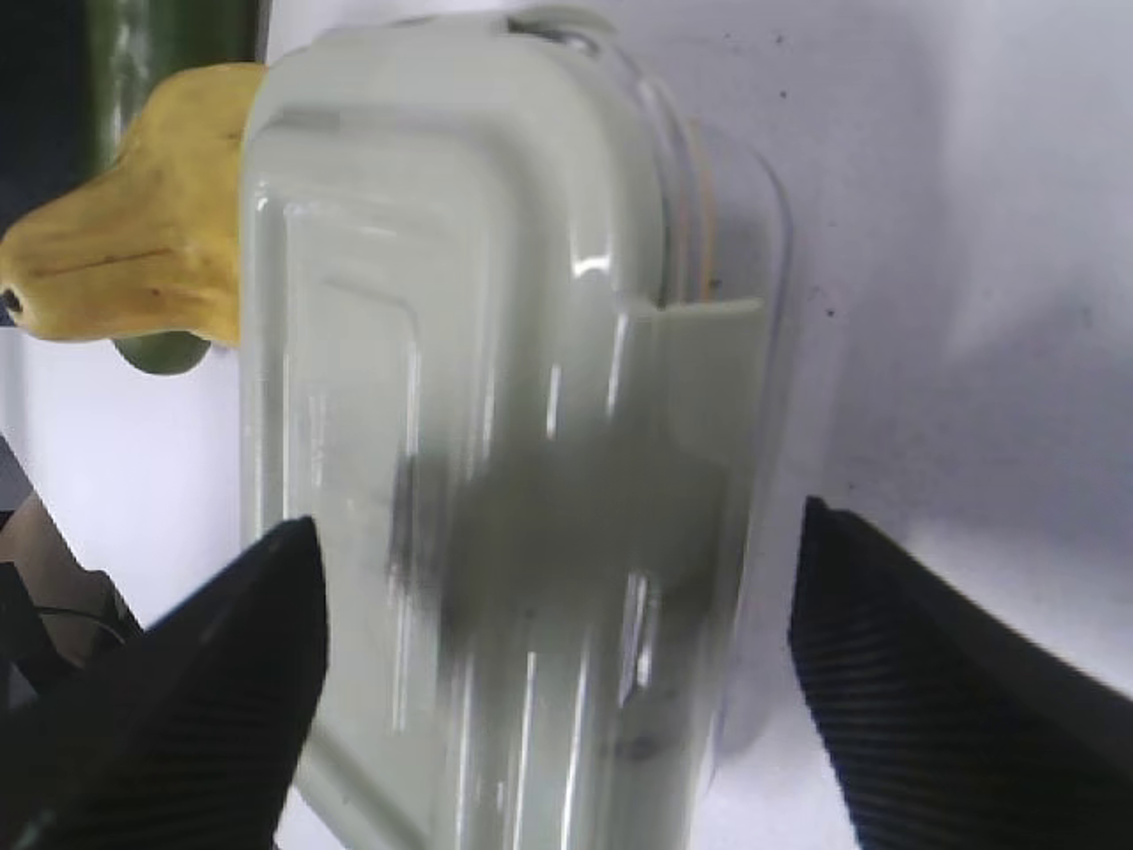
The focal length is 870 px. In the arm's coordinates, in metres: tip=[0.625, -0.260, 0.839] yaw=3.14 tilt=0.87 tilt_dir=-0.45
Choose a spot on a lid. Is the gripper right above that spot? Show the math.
Lid: pixel (514, 443)
Spot straight below the gripper: (562, 574)
Error right in the image ≈ 0.010 m (as if seen from straight overhead; perspective puts the point's pixel left of the landing spot)
Error up in the image ≈ 0.021 m
Image right, in the arm's axes = (cos(yaw), sin(yaw)) = (cos(3.14), sin(3.14)) = (-1.000, 0.002)
Image up, in the arm's axes = (-sin(yaw), cos(yaw)) = (-0.002, -1.000)
Move = error right * image right + error up * image up = 0.010 * (-1.000, 0.002) + 0.021 * (-0.002, -1.000) = (-0.010, -0.021) m
Goal = tip + move = (0.625, -0.260) + (-0.010, -0.021) = (0.615, -0.281) m
Length of the move = sqrt((-0.010)^2 + (-0.021)^2) = 0.023 m
Lined up (within 0.02 m)? 0.023 >= 0.02, so no
